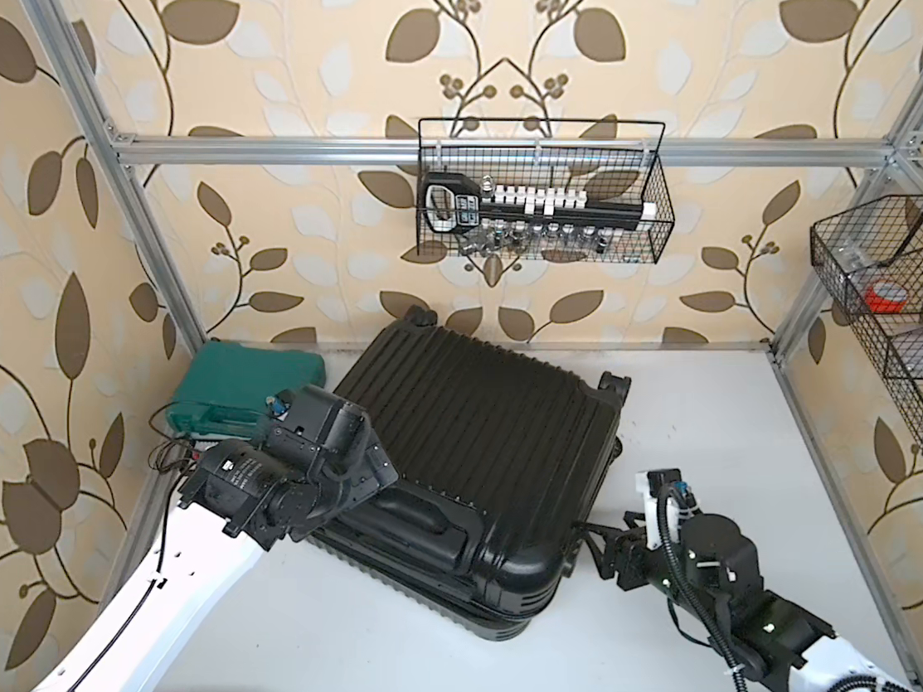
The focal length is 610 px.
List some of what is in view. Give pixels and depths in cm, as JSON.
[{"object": "black socket tool set", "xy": [482, 219], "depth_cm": 88.6}]
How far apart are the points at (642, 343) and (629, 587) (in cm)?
69.0
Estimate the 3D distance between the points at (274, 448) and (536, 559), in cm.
35.4
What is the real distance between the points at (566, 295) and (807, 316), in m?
0.477
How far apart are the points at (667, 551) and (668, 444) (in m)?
0.532
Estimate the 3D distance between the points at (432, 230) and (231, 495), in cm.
58.9
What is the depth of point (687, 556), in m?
0.619
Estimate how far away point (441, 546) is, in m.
0.744
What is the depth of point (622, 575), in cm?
71.2
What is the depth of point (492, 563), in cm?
72.4
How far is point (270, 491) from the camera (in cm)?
46.1
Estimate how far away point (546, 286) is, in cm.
116.7
